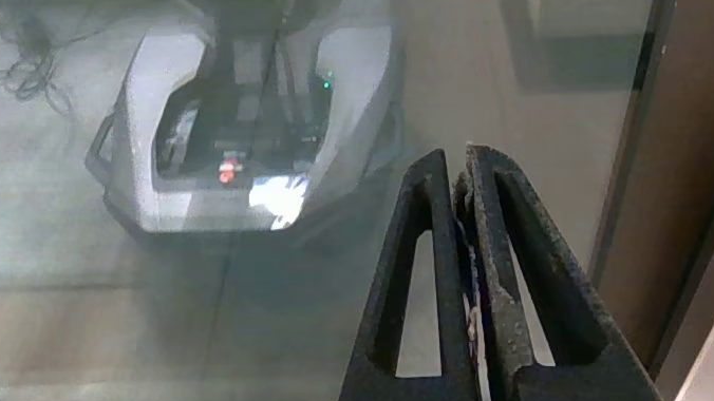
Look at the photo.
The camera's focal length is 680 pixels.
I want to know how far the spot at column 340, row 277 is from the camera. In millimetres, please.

Around 816 millimetres.

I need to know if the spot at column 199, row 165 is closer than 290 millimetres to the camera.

No.

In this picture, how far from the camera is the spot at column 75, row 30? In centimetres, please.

Around 58.4 centimetres.

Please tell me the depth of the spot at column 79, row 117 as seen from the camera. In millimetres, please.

Around 655 millimetres.

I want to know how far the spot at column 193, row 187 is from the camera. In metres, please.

Around 0.717 metres.

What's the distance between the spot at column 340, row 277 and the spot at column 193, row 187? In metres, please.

Around 0.206 metres.

